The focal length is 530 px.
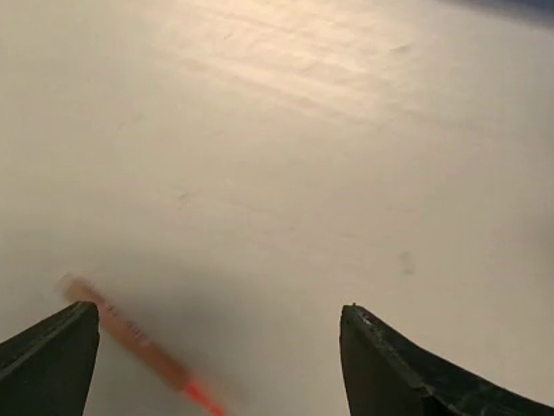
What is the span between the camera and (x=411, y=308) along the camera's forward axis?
0.27 meters

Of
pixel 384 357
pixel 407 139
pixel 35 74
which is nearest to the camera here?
pixel 384 357

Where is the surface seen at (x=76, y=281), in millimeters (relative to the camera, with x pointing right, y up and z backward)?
(-97, -36, -249)

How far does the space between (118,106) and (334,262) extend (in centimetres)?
12.7

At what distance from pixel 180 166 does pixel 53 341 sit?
0.15 meters

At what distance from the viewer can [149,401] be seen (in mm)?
262

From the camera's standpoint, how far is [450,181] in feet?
0.88

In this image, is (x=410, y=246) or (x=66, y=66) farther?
(x=410, y=246)

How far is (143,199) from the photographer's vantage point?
0.821 feet

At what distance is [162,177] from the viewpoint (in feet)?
0.82

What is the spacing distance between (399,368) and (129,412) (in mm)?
207

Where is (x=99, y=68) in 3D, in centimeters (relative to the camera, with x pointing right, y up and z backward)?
(-8.1, 6.3, -24.1)

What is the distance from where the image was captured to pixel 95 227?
24.9 cm

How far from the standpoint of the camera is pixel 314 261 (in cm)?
26.4

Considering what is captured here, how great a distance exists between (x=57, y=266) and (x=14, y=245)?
0.02m

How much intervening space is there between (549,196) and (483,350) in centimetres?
8.5

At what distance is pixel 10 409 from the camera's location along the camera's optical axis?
0.09 m

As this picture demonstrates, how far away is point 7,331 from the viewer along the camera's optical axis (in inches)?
9.79

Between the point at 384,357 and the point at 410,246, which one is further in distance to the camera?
the point at 410,246

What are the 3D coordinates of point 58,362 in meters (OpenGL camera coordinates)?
(-0.049, -0.034, -0.112)

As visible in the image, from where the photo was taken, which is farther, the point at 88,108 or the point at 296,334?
the point at 296,334

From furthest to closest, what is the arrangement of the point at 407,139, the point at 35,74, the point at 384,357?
the point at 407,139 > the point at 35,74 > the point at 384,357

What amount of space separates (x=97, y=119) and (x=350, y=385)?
0.17 m
